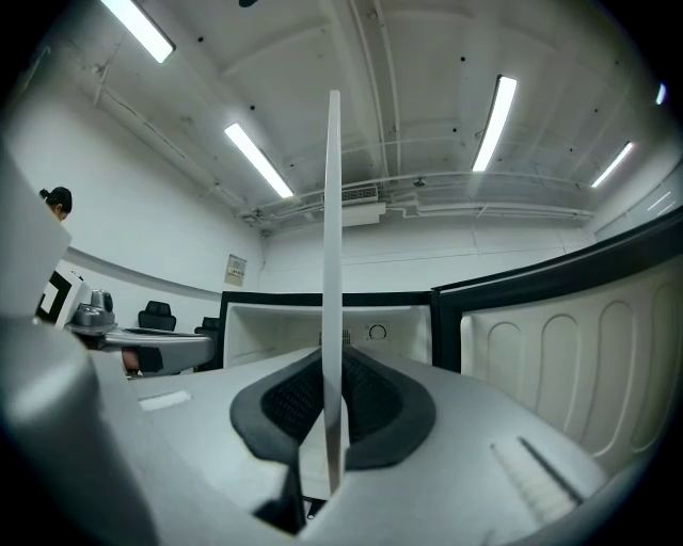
Straight-line distance, the point at (431,227) to the point at (308,308)?
Options: 546 centimeters | 306 centimeters
Answer: 306 centimeters
Give an estimate of the distance between the point at (362,271) and the point at (346,149).
Options: 197 centimeters | 285 centimeters
Answer: 197 centimeters
Give the 3D distance separating the point at (456,169) and the point at (462,141).
Options: 31 centimeters | 57 centimeters | 107 centimeters
Answer: 57 centimeters
How far away from the viewer does the point at (431,227) sit?
Options: 266 centimeters | 138 centimeters
Answer: 266 centimeters
Taking 100 centimeters as the threshold, is the point at (456,169) beyond it from the camera?
Options: No | Yes
Answer: Yes
Let me know the depth of the point at (308,308).
Options: 12 centimeters | 58 centimeters | 27 centimeters
Answer: 27 centimeters
Estimate the distance between the camera and the point at (362,271).
Options: 132 centimeters | 282 centimeters
Answer: 282 centimeters
What's the depth to the point at (462,141)?
Options: 171 centimeters | 106 centimeters
Answer: 171 centimeters
